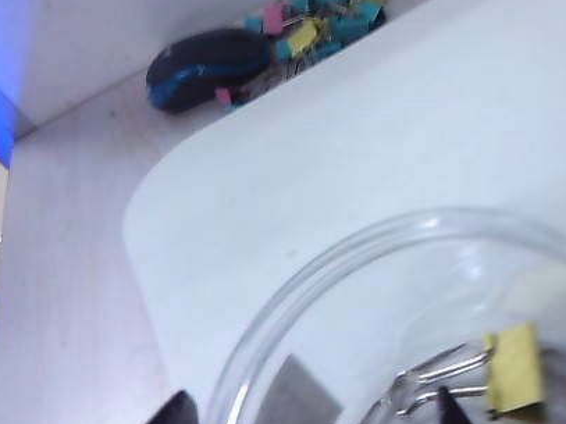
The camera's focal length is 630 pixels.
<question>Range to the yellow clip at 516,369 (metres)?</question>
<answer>roughly 0.181 m</answer>
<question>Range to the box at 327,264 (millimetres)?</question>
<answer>roughly 164 mm</answer>
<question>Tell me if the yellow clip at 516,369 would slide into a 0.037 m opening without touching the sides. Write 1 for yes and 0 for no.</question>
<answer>1</answer>
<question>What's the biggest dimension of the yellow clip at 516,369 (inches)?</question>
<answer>roughly 1.0 in</answer>
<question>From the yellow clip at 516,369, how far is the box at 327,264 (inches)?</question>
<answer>roughly 2.5 in</answer>
